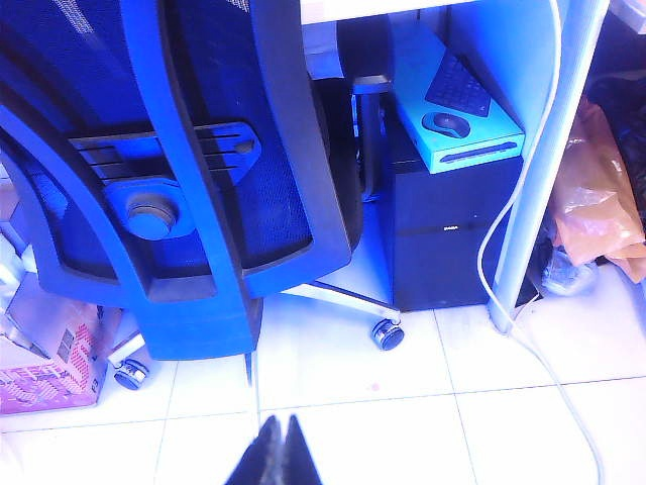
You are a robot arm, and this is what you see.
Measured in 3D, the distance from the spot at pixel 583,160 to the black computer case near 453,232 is 12.0 inches.
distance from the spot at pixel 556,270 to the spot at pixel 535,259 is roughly 2.0 inches
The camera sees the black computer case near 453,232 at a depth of 36.1 inches.
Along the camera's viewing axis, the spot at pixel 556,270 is 39.8 inches out.
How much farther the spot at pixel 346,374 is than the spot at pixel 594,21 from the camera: 18.1 inches.
